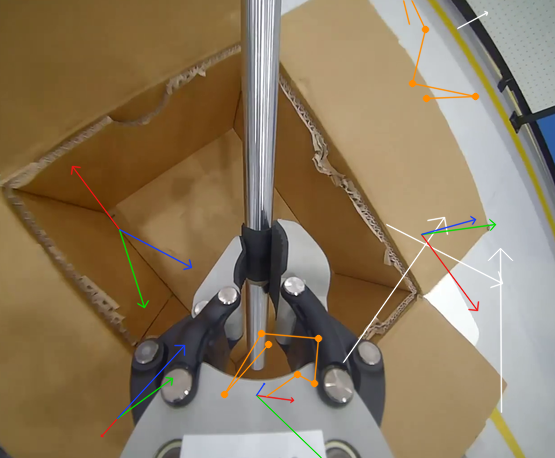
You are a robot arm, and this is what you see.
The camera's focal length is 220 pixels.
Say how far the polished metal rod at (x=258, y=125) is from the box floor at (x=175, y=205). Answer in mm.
250mm
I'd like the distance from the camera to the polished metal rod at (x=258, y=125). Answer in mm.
91mm
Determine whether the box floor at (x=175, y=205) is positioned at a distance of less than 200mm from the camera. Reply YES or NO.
NO
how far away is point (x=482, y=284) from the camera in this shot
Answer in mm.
1466mm
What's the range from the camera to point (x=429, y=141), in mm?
231mm
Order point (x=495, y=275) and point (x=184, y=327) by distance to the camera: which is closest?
point (x=184, y=327)
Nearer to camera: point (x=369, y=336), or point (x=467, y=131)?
point (x=369, y=336)
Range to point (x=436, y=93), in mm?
1356mm
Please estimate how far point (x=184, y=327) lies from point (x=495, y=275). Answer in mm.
2160mm
